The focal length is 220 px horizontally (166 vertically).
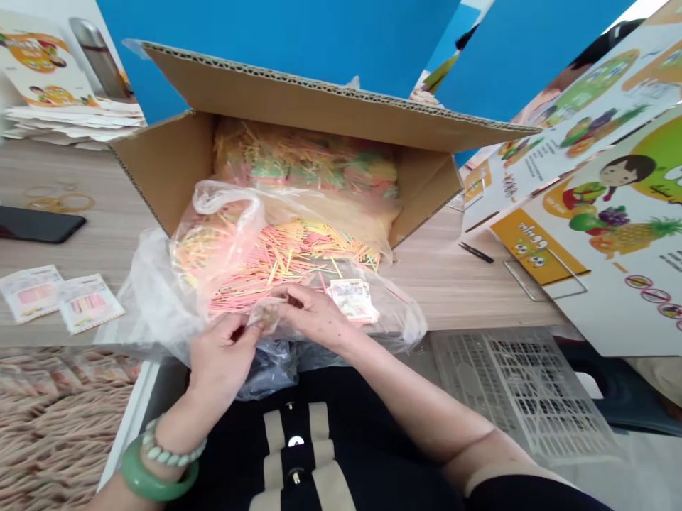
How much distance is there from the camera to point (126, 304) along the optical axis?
0.305 meters

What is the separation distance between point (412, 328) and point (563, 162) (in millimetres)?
528

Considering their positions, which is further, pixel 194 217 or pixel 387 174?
pixel 387 174

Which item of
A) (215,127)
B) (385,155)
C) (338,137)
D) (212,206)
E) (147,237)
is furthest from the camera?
(385,155)

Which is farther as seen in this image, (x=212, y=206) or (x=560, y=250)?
(x=560, y=250)

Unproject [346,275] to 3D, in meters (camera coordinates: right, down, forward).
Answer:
(0.010, 0.054, 0.460)

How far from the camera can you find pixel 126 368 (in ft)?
1.210

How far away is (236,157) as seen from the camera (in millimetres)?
363

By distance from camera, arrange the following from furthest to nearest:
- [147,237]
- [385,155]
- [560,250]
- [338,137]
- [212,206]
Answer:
[560,250] → [385,155] → [338,137] → [147,237] → [212,206]

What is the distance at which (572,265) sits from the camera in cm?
56.2

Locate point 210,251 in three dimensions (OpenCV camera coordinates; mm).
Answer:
(-220, -9, 354)

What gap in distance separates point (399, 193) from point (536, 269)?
0.469 meters

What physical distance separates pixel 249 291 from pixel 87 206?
40.2 cm

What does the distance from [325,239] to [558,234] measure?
57.6 cm

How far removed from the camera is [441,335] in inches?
42.75

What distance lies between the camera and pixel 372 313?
1.373 ft

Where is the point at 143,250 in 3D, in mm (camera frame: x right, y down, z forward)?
(-303, -11, 311)

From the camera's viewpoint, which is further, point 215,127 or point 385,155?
point 385,155

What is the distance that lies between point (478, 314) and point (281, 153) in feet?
1.971

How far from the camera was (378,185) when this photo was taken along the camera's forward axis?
525 mm

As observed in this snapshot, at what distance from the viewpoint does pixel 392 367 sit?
26.7 centimetres

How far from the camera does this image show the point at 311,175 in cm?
42.4

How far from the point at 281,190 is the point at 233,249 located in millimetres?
139
